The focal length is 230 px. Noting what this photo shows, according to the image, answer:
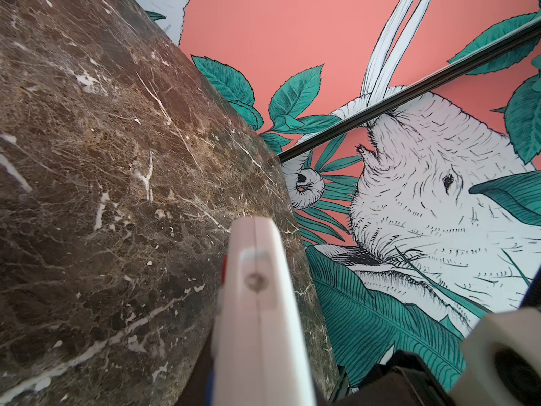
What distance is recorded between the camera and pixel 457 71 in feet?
2.60

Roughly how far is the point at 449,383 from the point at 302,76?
2.847ft

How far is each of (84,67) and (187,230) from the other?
215 millimetres

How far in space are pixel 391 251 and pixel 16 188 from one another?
0.85 meters

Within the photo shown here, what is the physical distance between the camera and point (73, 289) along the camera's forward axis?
0.17m

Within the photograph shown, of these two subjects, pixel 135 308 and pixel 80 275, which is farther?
pixel 135 308

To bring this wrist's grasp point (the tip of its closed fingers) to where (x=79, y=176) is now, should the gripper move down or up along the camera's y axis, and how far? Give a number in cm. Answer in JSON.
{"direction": "up", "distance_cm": 7.1}

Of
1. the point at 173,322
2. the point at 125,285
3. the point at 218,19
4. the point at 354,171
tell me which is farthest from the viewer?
the point at 354,171

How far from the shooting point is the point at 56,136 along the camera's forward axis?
0.616 feet

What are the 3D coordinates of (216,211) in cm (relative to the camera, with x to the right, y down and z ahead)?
(-9.5, 1.3, 38.5)

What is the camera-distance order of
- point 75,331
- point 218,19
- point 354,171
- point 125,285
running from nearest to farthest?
1. point 75,331
2. point 125,285
3. point 218,19
4. point 354,171

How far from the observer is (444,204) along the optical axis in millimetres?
740

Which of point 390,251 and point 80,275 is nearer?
point 80,275

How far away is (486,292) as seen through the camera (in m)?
0.66

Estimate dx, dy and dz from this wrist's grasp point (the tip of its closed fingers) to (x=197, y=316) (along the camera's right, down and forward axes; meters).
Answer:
(-0.079, 0.081, 0.179)

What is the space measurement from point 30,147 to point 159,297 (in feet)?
0.56

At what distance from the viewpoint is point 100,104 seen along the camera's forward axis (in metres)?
0.24

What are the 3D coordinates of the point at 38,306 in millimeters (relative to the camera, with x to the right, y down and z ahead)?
(-161, 68, 145)

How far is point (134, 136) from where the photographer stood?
0.27 m

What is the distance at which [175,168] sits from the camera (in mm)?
324

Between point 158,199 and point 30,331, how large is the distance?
0.16m

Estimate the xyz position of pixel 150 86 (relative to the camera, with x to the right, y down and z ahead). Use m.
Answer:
(-0.188, -0.169, 0.333)

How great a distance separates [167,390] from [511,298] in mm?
817

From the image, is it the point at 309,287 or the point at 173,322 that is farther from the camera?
the point at 309,287

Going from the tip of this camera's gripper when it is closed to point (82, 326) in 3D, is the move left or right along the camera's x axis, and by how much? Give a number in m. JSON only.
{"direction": "left", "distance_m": 0.135}

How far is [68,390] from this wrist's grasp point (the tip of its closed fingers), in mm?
157

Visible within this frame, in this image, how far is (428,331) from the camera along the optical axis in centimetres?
69.1
